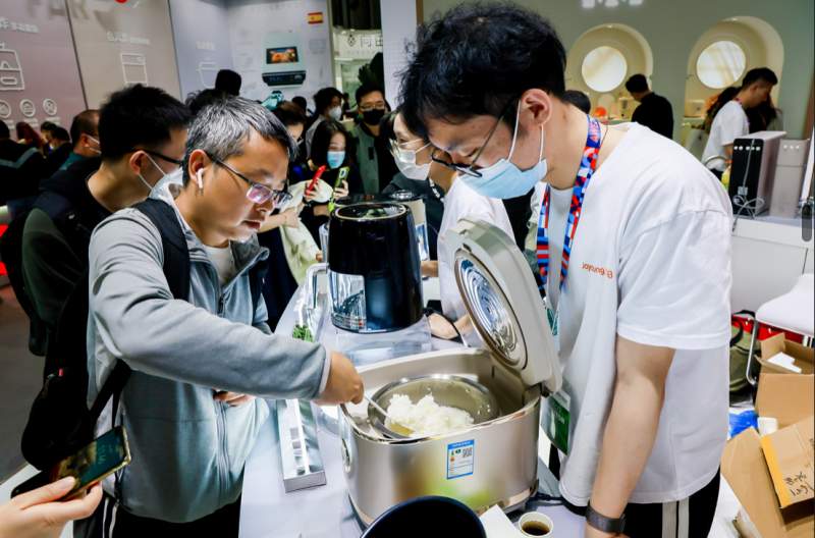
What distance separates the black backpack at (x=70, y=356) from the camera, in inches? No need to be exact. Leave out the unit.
38
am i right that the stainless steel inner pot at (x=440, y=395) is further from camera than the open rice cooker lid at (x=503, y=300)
yes
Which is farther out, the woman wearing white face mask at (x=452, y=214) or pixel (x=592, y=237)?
woman wearing white face mask at (x=452, y=214)
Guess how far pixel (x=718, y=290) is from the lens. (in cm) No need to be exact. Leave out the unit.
69
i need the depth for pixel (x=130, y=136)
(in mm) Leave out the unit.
1391
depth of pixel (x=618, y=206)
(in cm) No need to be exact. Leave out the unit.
72
